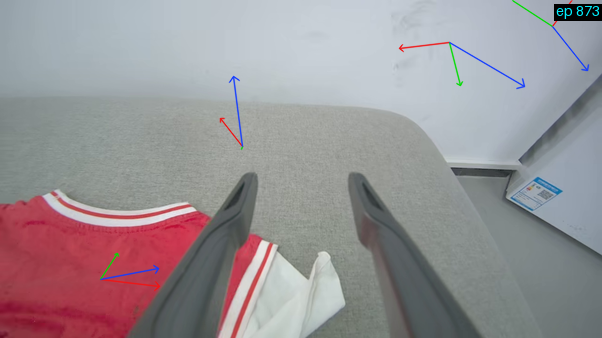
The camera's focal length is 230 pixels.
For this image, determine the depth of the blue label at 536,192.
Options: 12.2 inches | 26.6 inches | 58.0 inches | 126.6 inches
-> 26.6 inches
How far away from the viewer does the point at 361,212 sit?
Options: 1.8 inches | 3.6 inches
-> 3.6 inches
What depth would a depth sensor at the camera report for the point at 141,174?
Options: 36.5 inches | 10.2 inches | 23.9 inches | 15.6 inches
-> 10.2 inches
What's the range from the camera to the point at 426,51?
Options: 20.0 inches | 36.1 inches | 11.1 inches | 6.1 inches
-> 20.0 inches
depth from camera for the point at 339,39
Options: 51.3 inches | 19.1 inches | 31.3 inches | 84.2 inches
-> 19.1 inches
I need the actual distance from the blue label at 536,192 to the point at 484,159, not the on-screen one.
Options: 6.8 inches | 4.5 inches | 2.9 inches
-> 6.8 inches
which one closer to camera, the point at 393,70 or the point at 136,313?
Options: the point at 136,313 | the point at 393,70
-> the point at 136,313
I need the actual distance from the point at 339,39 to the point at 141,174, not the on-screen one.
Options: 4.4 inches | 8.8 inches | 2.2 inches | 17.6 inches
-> 17.6 inches
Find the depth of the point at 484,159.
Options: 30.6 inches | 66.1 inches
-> 30.6 inches
